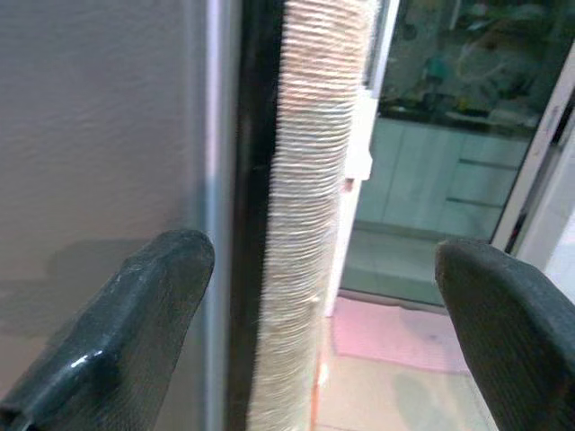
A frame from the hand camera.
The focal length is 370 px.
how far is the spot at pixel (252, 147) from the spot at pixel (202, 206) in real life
1.0 inches.

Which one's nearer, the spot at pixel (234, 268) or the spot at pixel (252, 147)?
The spot at pixel (252, 147).

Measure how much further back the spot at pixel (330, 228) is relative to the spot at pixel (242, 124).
1.0 inches.

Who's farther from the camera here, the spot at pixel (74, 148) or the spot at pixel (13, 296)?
The spot at pixel (13, 296).

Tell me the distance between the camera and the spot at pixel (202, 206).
4.2 inches.

